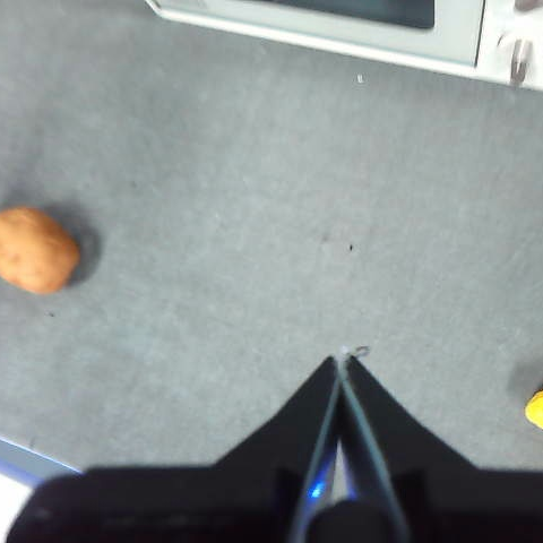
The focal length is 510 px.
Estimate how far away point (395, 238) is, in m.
0.43
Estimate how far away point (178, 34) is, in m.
0.49
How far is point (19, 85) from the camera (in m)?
0.51
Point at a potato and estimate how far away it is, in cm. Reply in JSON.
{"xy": [28, 250], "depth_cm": 42.4}
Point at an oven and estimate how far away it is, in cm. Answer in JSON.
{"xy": [424, 27], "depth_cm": 37.9}
